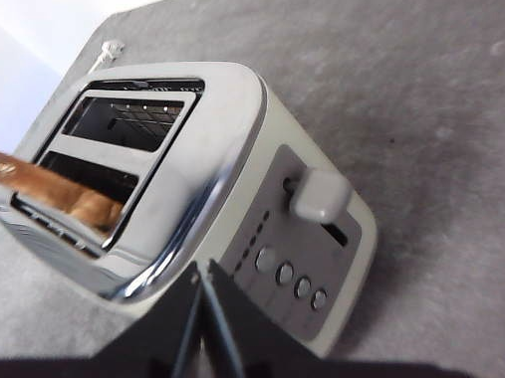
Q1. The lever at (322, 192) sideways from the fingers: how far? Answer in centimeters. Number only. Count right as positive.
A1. 5.9

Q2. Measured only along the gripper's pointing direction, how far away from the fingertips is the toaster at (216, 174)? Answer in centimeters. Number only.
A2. 9.7

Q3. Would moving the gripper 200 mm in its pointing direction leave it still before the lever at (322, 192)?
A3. no

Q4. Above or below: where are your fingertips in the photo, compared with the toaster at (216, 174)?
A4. below

